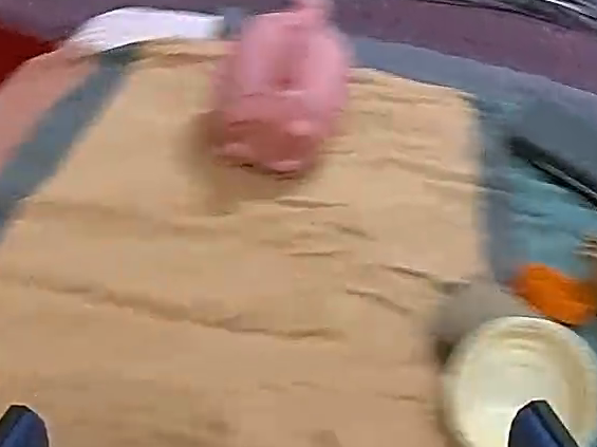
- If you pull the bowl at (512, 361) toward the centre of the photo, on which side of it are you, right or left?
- left
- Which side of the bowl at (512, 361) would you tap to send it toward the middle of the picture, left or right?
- right
